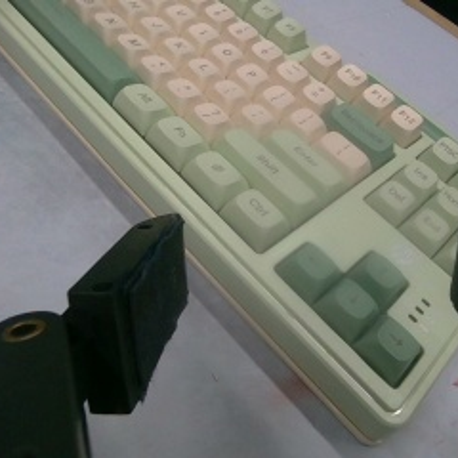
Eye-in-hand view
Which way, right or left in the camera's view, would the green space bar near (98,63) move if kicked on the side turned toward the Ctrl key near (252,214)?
left

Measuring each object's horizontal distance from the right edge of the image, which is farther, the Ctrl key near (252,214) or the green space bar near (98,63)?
the green space bar

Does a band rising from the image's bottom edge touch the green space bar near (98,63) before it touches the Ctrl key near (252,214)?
no

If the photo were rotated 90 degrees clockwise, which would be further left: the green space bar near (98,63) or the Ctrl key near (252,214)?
the Ctrl key

